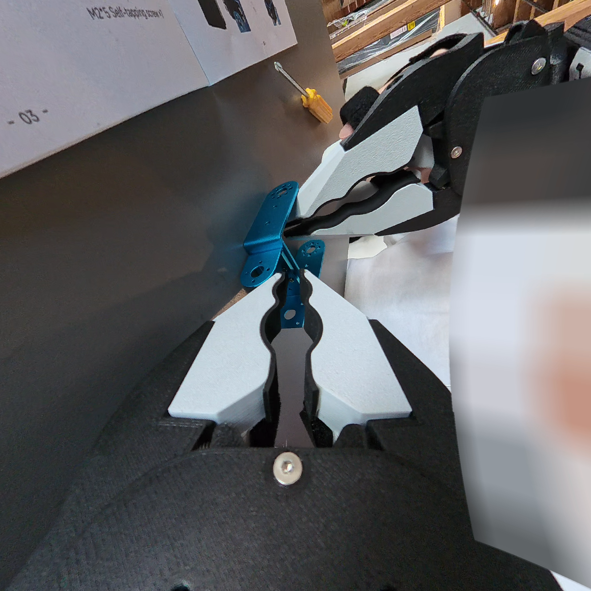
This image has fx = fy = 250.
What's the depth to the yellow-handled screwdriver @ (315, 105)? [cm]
26.6

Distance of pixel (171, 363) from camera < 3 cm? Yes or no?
No.

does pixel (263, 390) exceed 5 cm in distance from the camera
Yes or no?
Yes.

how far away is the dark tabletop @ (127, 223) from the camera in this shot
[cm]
8.8

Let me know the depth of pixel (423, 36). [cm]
419.1

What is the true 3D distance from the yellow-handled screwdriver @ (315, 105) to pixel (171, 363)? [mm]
300

